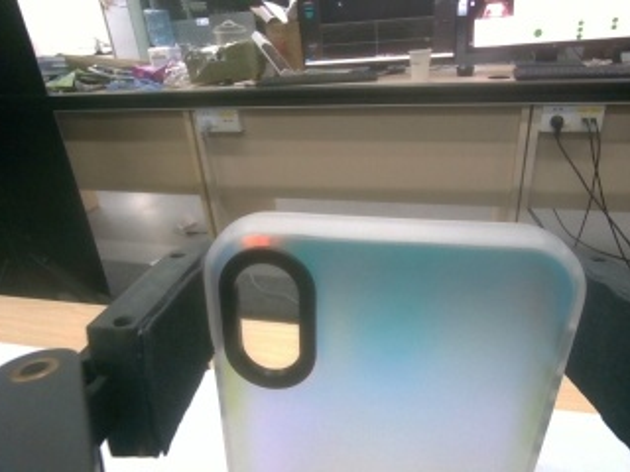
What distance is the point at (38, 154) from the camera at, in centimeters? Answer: Around 128.8 cm
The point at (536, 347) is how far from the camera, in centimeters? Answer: Around 7.9 cm
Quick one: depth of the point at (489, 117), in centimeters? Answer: Around 135.9 cm
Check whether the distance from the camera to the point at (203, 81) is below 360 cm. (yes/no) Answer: Yes
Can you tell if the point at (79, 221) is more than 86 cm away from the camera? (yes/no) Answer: Yes
